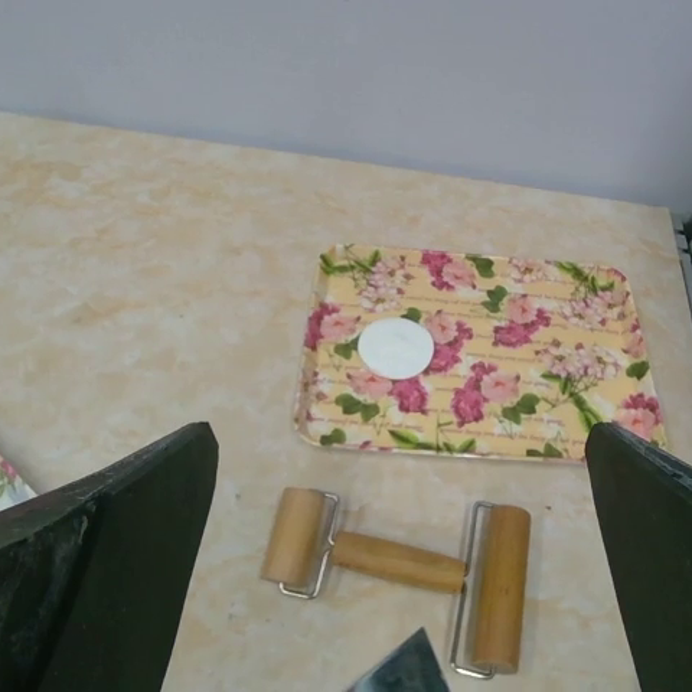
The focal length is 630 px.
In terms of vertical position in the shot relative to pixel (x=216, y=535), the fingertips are further up.
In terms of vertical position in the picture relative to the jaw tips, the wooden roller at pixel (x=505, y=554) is further down.
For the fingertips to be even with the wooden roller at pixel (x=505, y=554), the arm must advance 8.6 cm.
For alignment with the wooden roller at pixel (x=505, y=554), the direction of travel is right.
